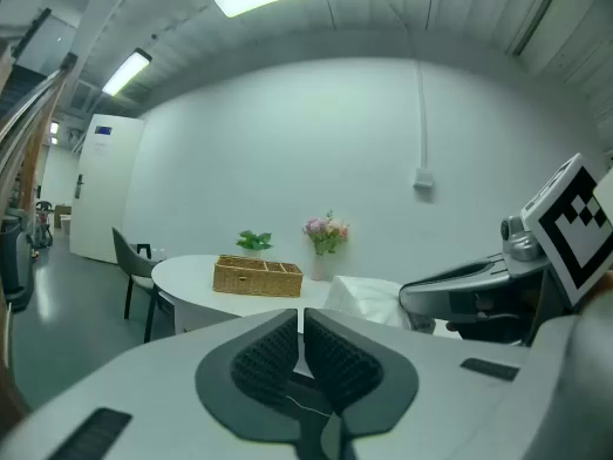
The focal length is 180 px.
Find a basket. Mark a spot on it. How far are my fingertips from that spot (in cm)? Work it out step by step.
Where the fingertips would meet: at (313, 306), depth ~ 11.0 cm
Basket: at (257, 276), depth ~ 57.3 cm
Forward = object depth - fingertip depth = 57.3 - 11.0 = 46.3 cm
Right of the fingertips ~ -15.5 cm
Down from the fingertips ~ 12.0 cm
Straight-line distance = sqrt(forward**2 + right**2 + down**2) = sqrt(46.3**2 + (-15.5)**2 + 12.0**2) = 50.3 cm
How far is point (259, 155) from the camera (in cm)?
110.4
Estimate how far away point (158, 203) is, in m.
1.482
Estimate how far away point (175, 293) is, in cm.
44.3
